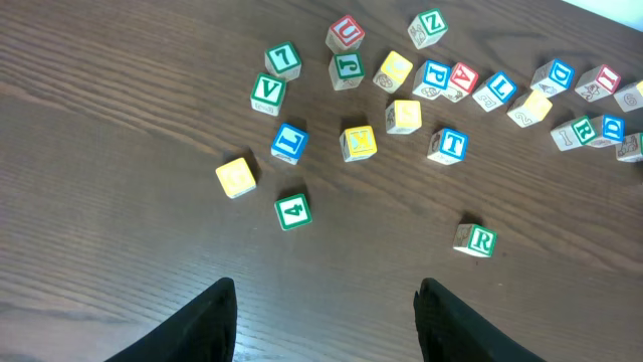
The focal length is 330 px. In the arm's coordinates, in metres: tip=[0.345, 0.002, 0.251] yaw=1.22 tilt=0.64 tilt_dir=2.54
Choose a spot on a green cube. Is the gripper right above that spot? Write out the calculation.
Green cube: pixel (293, 211)
Spot straight below the gripper: (278, 252)
Gap right in the image ≈ 0.013 m
Gap up in the image ≈ 0.041 m
Image right, in the arm's axes = (cos(yaw), sin(yaw)) = (cos(1.22), sin(1.22)) = (0.344, 0.939)
Image up, in the arm's axes = (-sin(yaw), cos(yaw)) = (-0.939, 0.344)
Move = gap right * image right + gap up * image up = 0.013 * (0.344, 0.939) + 0.041 * (-0.939, 0.344) = (-0.034, 0.026) m
Goal = tip + move = (0.345, 0.002) + (-0.034, 0.026) = (0.311, 0.028) m
Distance to move = sqrt((-0.034)^2 + 0.026^2) = 0.043 m
Lined up (within 0.02 m)? 0.043 >= 0.02, so no
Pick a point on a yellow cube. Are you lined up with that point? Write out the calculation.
Yellow cube: pixel (235, 177)
Spot straight below the gripper: (278, 252)
Gap right in the image ≈ -0.045 m
Gap up in the image ≈ 0.073 m
Image right, in the arm's axes = (cos(yaw), sin(yaw)) = (cos(1.22), sin(1.22)) = (0.344, 0.939)
Image up, in the arm's axes = (-sin(yaw), cos(yaw)) = (-0.939, 0.344)
Move = gap right * image right + gap up * image up = -0.045 * (0.344, 0.939) + 0.073 * (-0.939, 0.344) = (-0.084, -0.017) m
Goal = tip + move = (0.345, 0.002) + (-0.084, -0.017) = (0.261, -0.015) m
Distance to move = sqrt((-0.084)^2 + (-0.017)^2) = 0.086 m
Lined up (within 0.02 m)? 0.086 >= 0.02, so no
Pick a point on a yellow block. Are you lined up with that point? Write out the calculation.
Yellow block: pixel (396, 66)
Spot straight below the gripper: (278, 252)
Gap right in the image ≈ 0.123 m
Gap up in the image ≈ 0.204 m
Image right, in the arm's axes = (cos(yaw), sin(yaw)) = (cos(1.22), sin(1.22)) = (0.344, 0.939)
Image up, in the arm's axes = (-sin(yaw), cos(yaw)) = (-0.939, 0.344)
Move = gap right * image right + gap up * image up = 0.123 * (0.344, 0.939) + 0.204 * (-0.939, 0.344) = (-0.149, 0.186) m
Goal = tip + move = (0.345, 0.002) + (-0.149, 0.186) = (0.196, 0.188) m
Distance to move = sqrt((-0.149)^2 + 0.186^2) = 0.238 m
Lined up (within 0.02 m)? 0.238 >= 0.02, so no
